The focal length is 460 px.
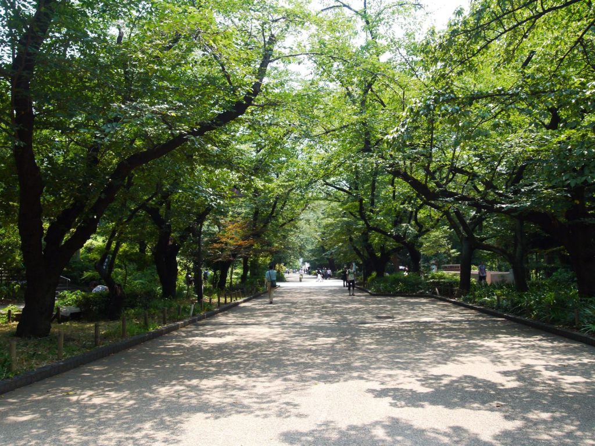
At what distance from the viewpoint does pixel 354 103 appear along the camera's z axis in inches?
712

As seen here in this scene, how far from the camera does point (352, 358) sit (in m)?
8.49

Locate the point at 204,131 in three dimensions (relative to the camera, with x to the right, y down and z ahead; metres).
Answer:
(-2.15, -2.13, 10.70)

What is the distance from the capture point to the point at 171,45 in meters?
10.2

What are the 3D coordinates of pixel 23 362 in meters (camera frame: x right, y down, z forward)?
(-4.63, 2.36, 7.78)

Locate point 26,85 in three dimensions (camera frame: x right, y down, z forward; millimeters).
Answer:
(-5179, -2637, 8805)

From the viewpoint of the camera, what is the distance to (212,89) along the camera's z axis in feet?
35.1

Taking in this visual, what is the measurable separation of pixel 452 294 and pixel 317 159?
946 centimetres

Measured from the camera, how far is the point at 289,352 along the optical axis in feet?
30.4

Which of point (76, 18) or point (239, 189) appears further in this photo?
point (239, 189)

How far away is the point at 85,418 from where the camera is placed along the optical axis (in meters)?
5.21

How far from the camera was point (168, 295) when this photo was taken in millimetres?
20188

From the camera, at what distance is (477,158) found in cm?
1552

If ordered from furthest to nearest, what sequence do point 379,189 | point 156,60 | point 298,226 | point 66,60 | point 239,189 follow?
point 298,226 → point 379,189 → point 239,189 → point 156,60 → point 66,60

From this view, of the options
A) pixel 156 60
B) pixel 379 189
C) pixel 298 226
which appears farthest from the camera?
pixel 298 226

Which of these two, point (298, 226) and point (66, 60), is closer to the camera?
point (66, 60)

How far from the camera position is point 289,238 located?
4262cm

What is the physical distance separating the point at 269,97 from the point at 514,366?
8.93 meters

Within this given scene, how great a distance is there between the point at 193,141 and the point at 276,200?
61.9 feet

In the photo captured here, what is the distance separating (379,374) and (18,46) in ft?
25.9

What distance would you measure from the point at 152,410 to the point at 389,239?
25416mm

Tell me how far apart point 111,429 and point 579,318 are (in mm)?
10493
